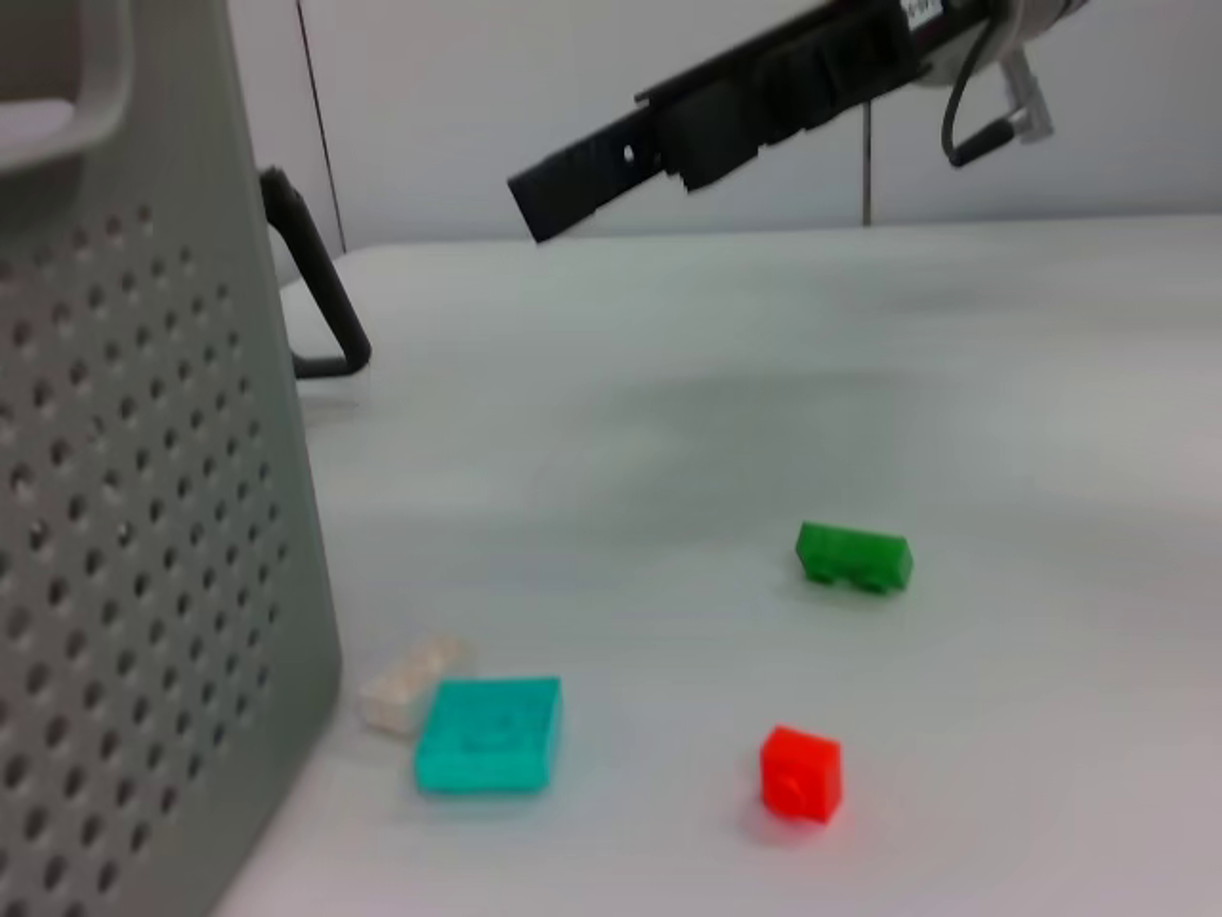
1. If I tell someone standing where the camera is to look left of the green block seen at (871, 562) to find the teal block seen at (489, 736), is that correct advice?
yes
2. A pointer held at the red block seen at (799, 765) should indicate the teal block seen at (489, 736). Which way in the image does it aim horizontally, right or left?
left
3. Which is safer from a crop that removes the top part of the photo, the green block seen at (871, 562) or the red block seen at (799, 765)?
the red block
